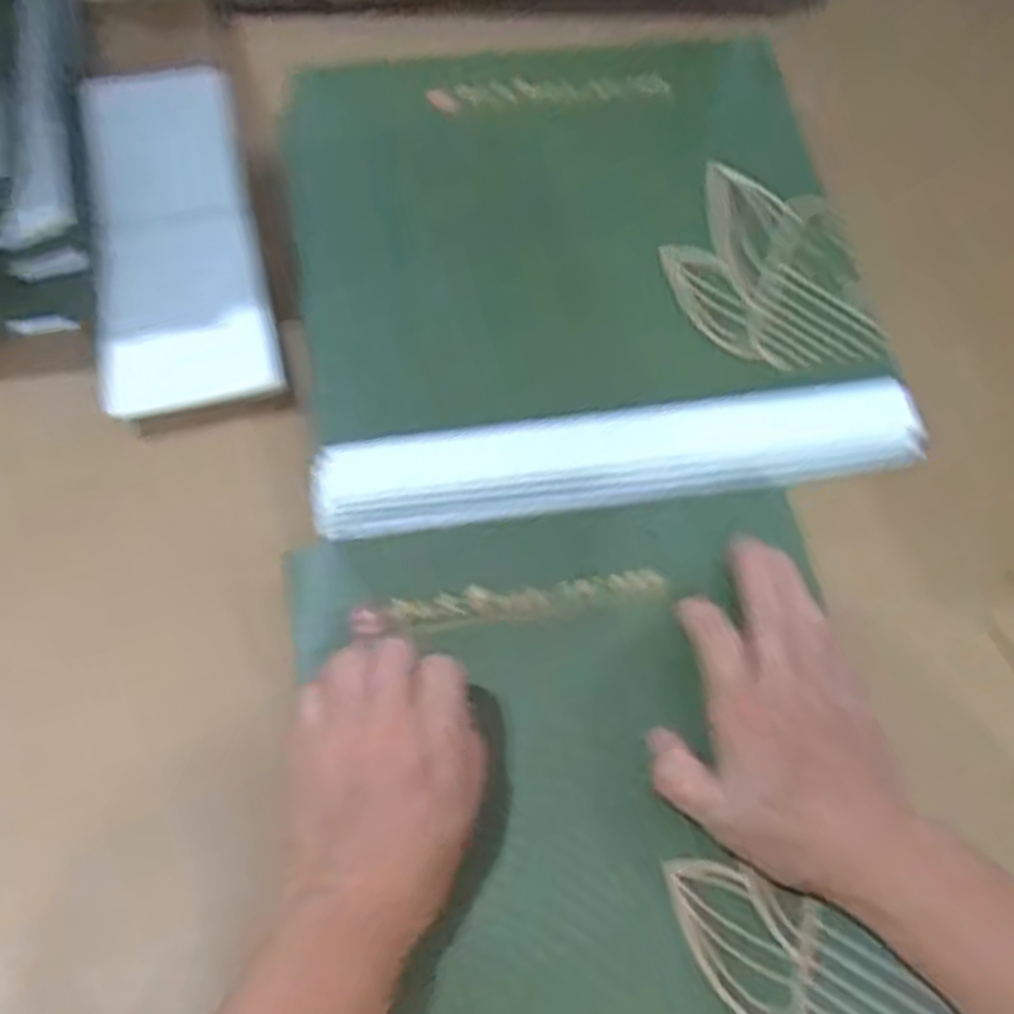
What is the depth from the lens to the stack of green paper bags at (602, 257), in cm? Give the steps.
Edge pixels: (311, 505), (926, 430)
Real span across the view ≈ 37.7 cm
Span in the image = √((926 − 311)² + (505 − 430)²) = 620 px
Focal length ≈ 990 px
Depth = focal length × real span / span in the image = 990 × 37.7 / 620 = 60.2 cm
